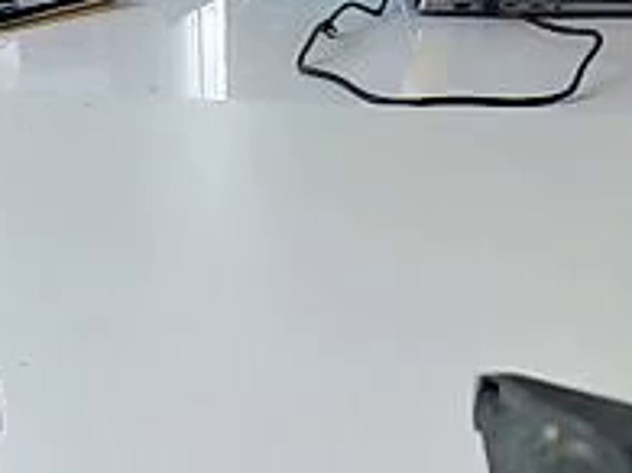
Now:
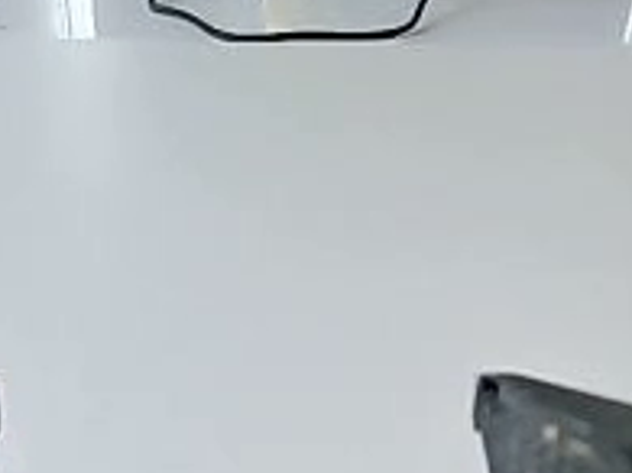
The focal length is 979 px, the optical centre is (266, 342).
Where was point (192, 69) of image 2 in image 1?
[338, 132]
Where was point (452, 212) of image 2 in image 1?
[622, 291]
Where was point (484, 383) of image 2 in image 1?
on the gripper
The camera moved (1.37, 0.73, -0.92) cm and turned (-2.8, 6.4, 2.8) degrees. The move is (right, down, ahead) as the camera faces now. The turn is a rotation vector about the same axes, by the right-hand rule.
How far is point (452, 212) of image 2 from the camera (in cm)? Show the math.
Match in image 1: (622, 291)
Lens distortion: small
With the camera's turn undone = (622, 291) rotated by (2.8, -6.4, -2.8) degrees = (500, 231)
Parallax in x = 500 - 452 = 48 px
Pixels from centre = 500 - 266 = 234 px
Depth = (focal length · move right - pixels from centre · move ahead) / parallax = (979 · 1.37 - 234 · (-0.92)) / 48 = (1341.23 - (-215.28)) / 48 = 1556.51 / 48 = 32.4 cm
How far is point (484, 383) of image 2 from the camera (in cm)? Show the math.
Match in image 1: it moves with the camera, so can't triangulate
Depth ≈ 10.3 cm
